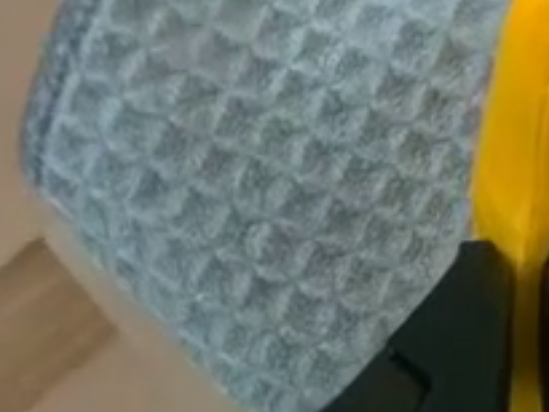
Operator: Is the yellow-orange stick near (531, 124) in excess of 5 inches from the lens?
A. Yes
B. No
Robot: B. No
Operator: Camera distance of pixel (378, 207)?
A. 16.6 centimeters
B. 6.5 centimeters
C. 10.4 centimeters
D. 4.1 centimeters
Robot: A. 16.6 centimeters
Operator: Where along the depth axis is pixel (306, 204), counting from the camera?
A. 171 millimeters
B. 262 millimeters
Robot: A. 171 millimeters
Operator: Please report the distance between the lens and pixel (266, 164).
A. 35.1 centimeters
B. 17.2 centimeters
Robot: B. 17.2 centimeters
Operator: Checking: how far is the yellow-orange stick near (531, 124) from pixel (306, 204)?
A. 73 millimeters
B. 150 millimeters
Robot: A. 73 millimeters
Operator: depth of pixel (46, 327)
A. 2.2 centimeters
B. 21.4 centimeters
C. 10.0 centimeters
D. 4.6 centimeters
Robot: B. 21.4 centimeters
